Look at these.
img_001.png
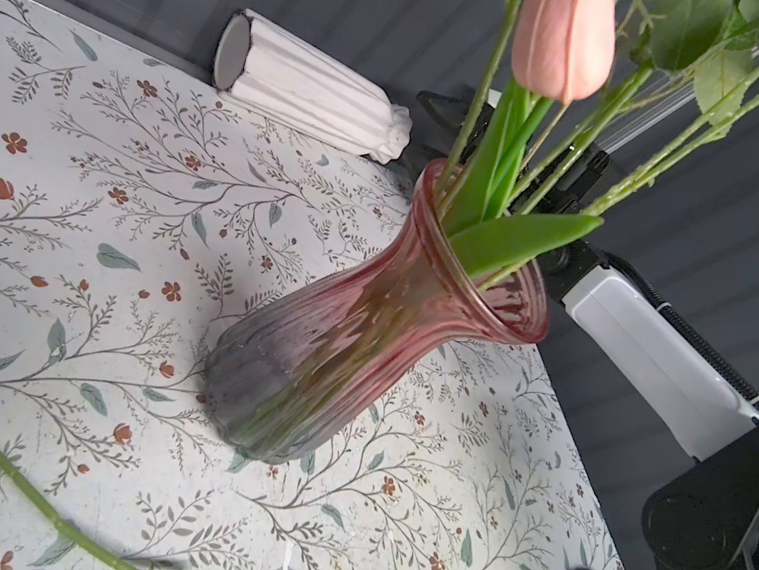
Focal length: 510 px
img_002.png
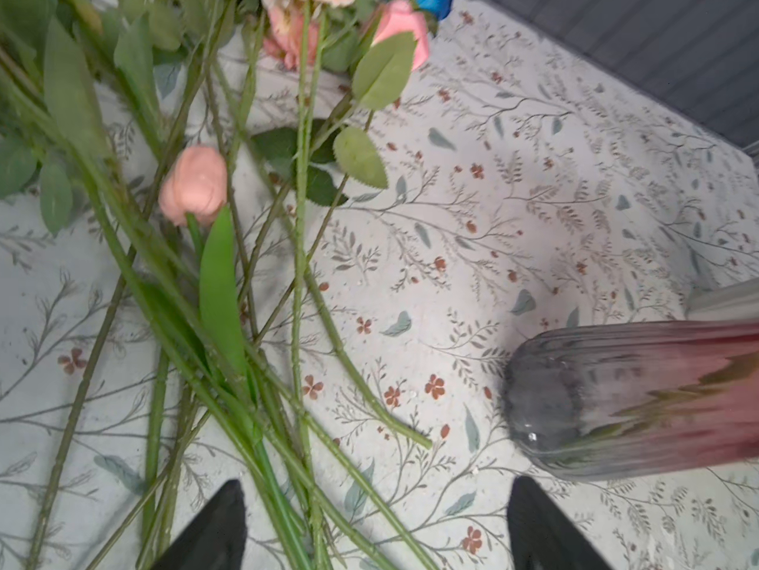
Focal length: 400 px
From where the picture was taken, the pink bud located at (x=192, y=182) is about 0.212 m away.
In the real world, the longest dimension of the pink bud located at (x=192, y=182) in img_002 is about 0.046 m.
